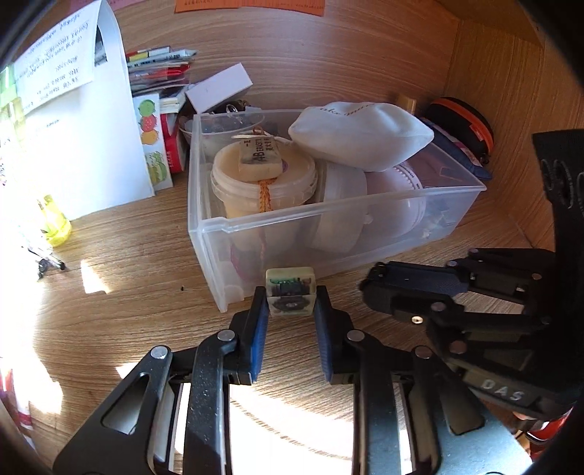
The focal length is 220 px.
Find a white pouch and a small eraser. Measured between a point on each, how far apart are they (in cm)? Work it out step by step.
White pouch: pixel (365, 136), depth ≈ 11.5 cm
Small eraser: pixel (260, 159), depth ≈ 11.8 cm
Difference in the image plane ≈ 6.2 cm
Depth difference = 11.8 - 11.5 = 0.3 cm
Straight-line distance = sqrt(difference in the image plane^2 + depth difference^2) = sqrt(6.2^2 + 0.3^2) = 6.2 cm
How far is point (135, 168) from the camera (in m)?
0.181
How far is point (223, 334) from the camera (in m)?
0.078
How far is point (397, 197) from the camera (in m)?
0.116
